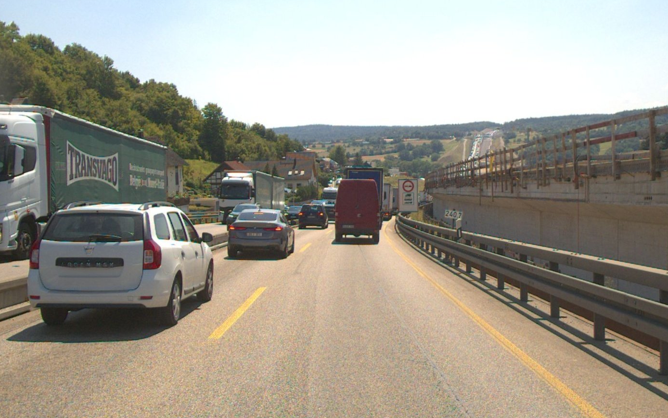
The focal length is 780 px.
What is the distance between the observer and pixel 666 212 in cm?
1997

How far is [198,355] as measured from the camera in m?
8.22

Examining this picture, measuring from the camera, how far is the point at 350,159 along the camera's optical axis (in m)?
53.7

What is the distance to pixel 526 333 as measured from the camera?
382 inches

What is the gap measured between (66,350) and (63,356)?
547mm

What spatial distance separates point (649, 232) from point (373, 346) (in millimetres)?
16542

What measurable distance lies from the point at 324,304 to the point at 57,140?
563 inches

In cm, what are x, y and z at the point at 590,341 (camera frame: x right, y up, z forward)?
(306, -151, 918)

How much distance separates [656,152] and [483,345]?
41.4 ft

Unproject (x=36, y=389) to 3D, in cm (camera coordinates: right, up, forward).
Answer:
(-249, -144, 659)

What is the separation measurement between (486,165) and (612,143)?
792 inches

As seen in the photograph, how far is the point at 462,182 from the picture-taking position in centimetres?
5230

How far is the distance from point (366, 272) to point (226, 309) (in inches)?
292

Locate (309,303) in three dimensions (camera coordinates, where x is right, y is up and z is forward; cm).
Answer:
(-39, -146, 1261)

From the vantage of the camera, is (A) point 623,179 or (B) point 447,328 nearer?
(B) point 447,328

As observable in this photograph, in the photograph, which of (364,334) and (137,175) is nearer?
(364,334)

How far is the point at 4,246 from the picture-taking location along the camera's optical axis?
20.8 meters

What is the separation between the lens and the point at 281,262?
71.6ft

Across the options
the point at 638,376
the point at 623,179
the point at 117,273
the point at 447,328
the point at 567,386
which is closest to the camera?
the point at 567,386

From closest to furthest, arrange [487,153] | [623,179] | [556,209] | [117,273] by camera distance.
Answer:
[117,273]
[623,179]
[556,209]
[487,153]

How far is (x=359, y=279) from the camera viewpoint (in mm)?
16806

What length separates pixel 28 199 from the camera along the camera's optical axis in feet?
70.6

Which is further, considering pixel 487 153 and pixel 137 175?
pixel 487 153
